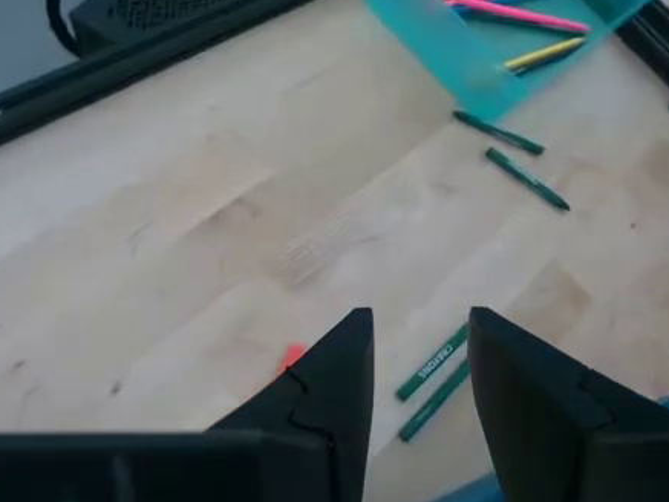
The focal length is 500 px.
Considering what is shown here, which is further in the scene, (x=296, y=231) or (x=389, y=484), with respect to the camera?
(x=296, y=231)

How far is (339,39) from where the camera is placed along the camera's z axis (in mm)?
420

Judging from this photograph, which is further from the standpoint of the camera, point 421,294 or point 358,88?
point 358,88

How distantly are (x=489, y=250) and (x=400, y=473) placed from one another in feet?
0.576

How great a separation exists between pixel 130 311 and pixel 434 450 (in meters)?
0.207

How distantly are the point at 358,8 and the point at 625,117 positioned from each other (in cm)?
28.3

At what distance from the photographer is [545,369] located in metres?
0.073

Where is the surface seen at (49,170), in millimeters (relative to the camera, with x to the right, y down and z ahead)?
(-178, -51, 326)

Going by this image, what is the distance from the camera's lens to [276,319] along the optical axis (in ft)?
1.064

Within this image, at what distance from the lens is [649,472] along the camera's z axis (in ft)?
0.148

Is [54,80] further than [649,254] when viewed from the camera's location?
No

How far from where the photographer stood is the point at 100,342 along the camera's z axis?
11.70 inches

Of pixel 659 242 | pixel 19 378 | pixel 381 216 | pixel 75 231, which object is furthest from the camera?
pixel 659 242

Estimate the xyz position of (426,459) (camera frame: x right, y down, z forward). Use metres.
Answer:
(0.059, 0.133, 0.312)

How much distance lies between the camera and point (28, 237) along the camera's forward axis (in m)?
0.309

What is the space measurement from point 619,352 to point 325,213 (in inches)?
9.98

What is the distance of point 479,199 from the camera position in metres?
0.393

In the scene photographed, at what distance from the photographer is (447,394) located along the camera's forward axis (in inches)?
12.92

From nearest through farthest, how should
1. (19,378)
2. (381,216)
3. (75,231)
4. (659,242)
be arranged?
(19,378), (75,231), (381,216), (659,242)

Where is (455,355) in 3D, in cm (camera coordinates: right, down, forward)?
(8.5, 7.3, 34.1)

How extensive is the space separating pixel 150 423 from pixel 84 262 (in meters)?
0.104

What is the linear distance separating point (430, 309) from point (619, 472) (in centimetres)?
30.2

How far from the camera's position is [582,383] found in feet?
0.222
